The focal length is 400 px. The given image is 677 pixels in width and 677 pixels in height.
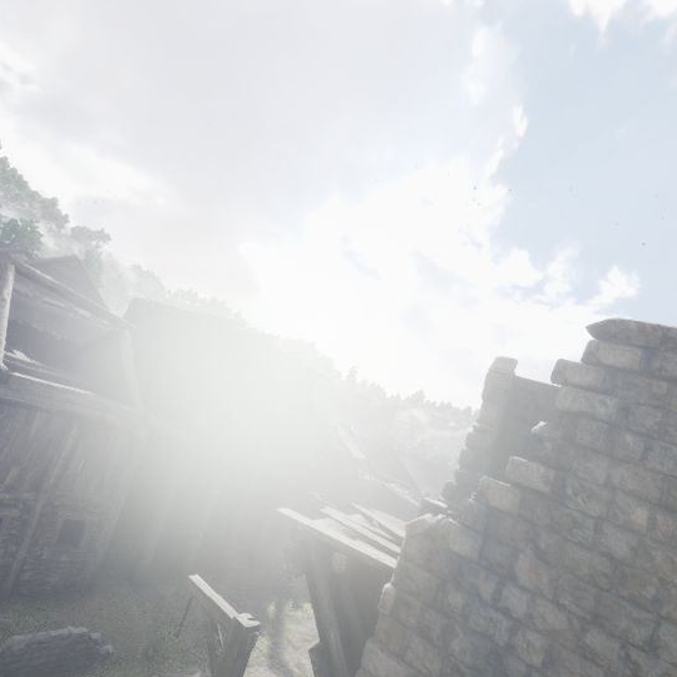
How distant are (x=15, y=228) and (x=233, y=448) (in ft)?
154

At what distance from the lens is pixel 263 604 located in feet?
56.9

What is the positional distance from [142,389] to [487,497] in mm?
17239

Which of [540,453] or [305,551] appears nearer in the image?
[540,453]

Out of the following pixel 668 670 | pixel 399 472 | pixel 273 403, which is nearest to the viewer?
pixel 668 670

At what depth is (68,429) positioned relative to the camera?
38.9 feet

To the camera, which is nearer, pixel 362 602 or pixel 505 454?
pixel 362 602

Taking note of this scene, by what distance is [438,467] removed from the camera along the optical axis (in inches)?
2836

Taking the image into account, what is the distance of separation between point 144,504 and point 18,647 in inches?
418

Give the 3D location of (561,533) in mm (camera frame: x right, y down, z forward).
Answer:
(3031, 2675, 5746)

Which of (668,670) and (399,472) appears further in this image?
(399,472)

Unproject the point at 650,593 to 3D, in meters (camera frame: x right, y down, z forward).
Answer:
(3.81, 3.14, 5.22)

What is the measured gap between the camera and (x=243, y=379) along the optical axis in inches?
719

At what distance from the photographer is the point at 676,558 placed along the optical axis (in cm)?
523

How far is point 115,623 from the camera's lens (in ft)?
40.1

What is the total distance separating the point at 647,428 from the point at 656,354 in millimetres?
1069

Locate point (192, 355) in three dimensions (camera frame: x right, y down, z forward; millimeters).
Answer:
(-6772, 786, 18138)

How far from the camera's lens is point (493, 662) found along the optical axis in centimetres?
559

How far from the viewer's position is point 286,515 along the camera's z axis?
25.6 feet

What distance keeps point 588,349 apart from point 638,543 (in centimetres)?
261

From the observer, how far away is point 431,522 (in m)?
6.43

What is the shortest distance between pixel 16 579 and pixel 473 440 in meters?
13.4

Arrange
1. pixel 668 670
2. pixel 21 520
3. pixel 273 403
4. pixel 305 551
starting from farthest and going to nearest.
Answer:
1. pixel 273 403
2. pixel 21 520
3. pixel 305 551
4. pixel 668 670
